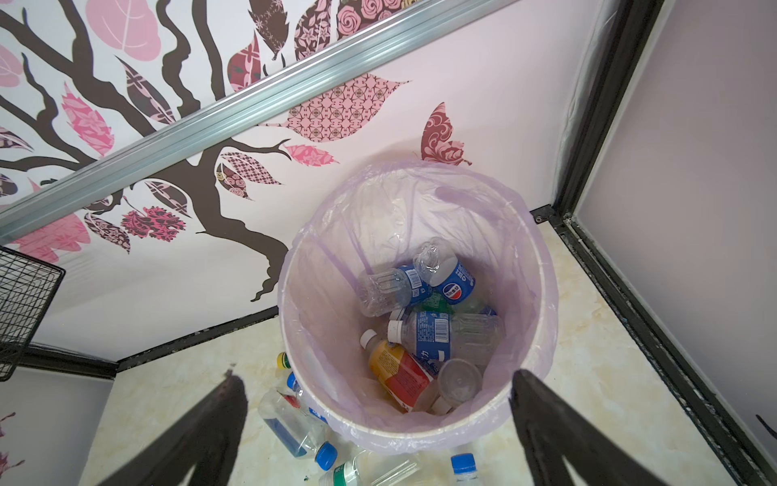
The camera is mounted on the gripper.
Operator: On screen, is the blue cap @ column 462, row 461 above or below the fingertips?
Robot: Below
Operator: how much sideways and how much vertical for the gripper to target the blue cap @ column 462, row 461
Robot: 12.2cm right / 35.1cm down
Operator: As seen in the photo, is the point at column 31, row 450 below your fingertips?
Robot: Yes
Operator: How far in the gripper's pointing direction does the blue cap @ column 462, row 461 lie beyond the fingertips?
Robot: Around 14.0cm
